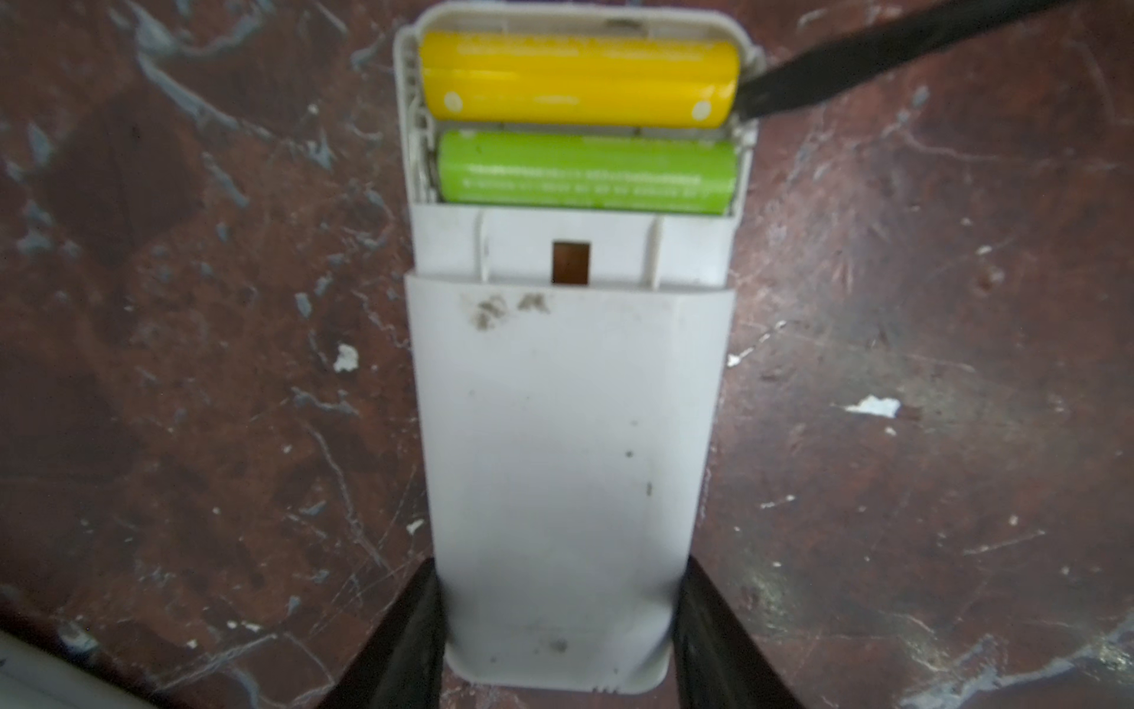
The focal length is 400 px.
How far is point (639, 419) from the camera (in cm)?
6.7
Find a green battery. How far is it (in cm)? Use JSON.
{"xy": [586, 172], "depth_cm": 5.8}
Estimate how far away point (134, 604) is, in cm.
10.8
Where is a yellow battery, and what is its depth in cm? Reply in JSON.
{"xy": [576, 77], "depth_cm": 5.4}
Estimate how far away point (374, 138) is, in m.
0.070
